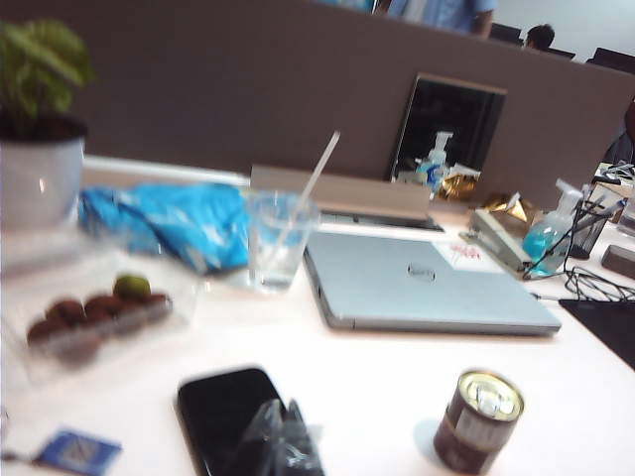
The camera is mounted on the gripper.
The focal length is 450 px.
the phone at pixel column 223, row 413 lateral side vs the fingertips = left
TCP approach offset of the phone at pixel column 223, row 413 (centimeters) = 19.3
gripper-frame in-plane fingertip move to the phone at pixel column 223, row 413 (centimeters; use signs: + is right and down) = [-7.7, 22.9]
